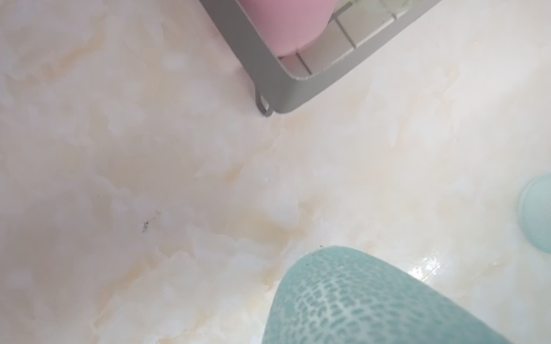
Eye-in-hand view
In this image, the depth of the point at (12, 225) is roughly 22.5 cm.
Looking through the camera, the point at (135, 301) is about 23.1 cm away.
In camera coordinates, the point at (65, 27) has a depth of 25.2 cm.
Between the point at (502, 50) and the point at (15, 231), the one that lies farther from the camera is the point at (502, 50).
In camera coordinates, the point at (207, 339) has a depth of 23.5 cm.
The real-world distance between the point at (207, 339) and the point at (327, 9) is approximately 20.8 cm.
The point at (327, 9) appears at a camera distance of 22.0 cm.
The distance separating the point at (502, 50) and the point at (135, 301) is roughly 32.9 cm.
